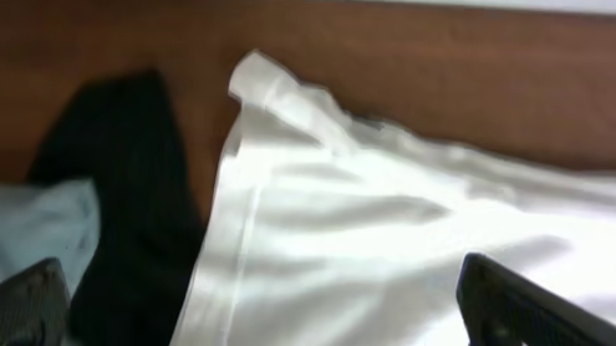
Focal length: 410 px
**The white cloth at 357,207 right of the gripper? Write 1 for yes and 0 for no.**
1

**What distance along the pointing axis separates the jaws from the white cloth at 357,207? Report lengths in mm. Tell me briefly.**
109 mm.

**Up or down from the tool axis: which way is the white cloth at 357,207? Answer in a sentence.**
It's down.

